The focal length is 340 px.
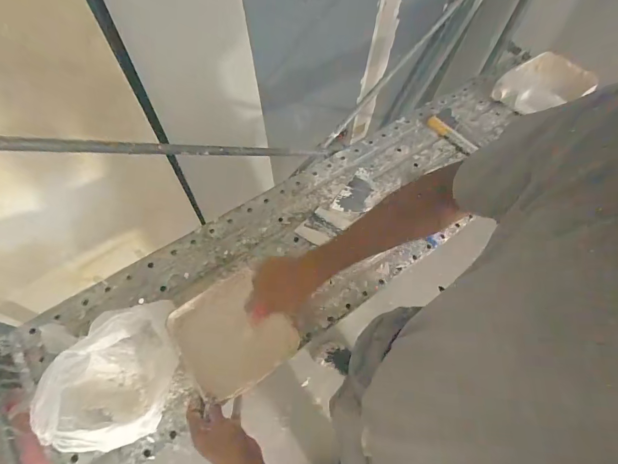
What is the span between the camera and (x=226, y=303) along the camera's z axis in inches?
26.59

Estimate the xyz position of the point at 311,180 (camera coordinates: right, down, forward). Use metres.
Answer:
(0.008, -0.137, 0.903)

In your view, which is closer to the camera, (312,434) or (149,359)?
(149,359)

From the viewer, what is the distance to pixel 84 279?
983 millimetres

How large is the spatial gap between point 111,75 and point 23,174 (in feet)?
0.955

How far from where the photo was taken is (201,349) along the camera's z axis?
0.661m

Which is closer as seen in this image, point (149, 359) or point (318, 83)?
point (149, 359)

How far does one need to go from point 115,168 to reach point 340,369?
3.558 feet

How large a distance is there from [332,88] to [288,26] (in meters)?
0.359

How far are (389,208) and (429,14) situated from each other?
106.4 centimetres

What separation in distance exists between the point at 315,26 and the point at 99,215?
2.806 ft

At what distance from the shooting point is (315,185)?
0.898 meters

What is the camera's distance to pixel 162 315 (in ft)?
2.121

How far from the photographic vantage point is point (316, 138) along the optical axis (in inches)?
58.90

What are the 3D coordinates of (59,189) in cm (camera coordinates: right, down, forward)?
(-59.5, -10.2, 80.3)

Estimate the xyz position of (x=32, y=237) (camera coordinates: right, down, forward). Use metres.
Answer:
(-0.676, 0.013, 0.825)

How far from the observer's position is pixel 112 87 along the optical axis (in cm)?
70.9

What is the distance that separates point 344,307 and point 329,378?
77.0 cm

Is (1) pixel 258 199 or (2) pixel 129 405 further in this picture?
(1) pixel 258 199

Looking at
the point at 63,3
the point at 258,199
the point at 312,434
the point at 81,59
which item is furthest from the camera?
the point at 312,434

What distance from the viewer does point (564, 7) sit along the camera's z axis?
1007 millimetres

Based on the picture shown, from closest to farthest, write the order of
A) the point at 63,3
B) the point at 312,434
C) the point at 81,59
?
the point at 63,3, the point at 81,59, the point at 312,434

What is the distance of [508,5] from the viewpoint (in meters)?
1.198
